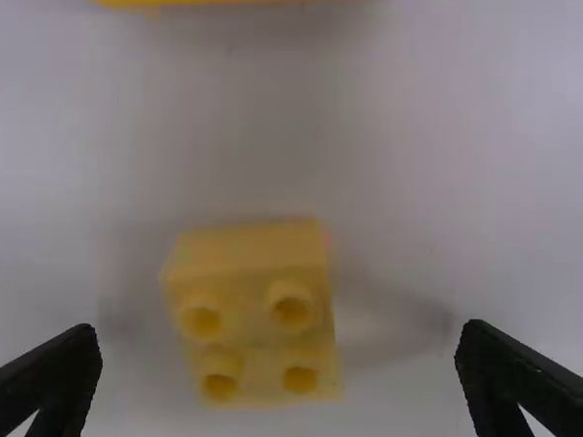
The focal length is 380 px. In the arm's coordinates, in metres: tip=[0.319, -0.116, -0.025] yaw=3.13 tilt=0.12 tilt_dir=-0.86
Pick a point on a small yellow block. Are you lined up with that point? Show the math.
Small yellow block: pixel (255, 310)
Going straight down, the gripper lands at: (279, 344)
Offset right in the image ≈ -0.002 m
Offset up in the image ≈ 0.024 m
Image right, in the arm's axes = (cos(yaw), sin(yaw)) = (cos(3.13), sin(3.13)) = (-1.000, 0.012)
Image up, in the arm's axes = (-sin(yaw), cos(yaw)) = (-0.012, -1.000)
Move = offset right × image right + offset up × image up = -0.002 × (-1.000, 0.012) + 0.024 × (-0.012, -1.000) = (0.002, -0.024) m
Goal = tip + move = (0.319, -0.116) + (0.002, -0.024) = (0.321, -0.140) m
Distance to move = √(0.002² + (-0.024)²) = 0.024 m
Lined up (within 0.02 m)? 0.024 ≥ 0.02, so no
